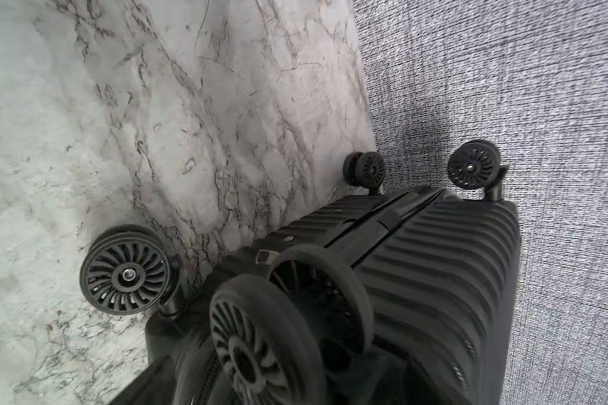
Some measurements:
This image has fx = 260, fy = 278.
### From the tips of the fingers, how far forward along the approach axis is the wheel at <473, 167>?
Around 24.4 cm forward.

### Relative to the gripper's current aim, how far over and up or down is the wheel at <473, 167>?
Correction is 22.9 cm right and 0.1 cm up.

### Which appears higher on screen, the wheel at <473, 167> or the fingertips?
In the photo, the wheel at <473, 167> appears higher than the fingertips.

